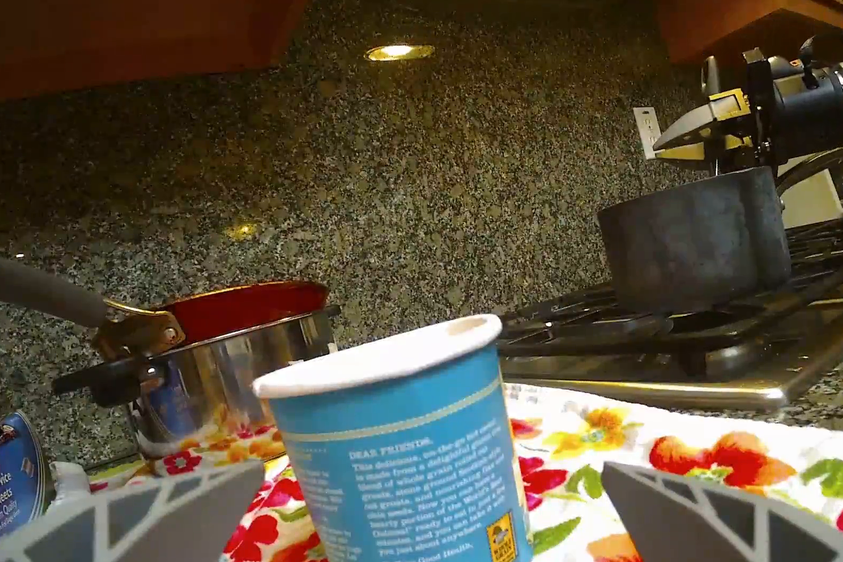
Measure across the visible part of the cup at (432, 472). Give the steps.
Physical size ≈ 6.7 cm
Edges: (308, 508), (513, 450)
Size in the image = √((513 - 308)² + (508 - 450)²) = 213 px
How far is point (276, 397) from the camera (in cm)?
15.0
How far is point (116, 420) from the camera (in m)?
0.587
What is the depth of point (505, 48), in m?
0.890
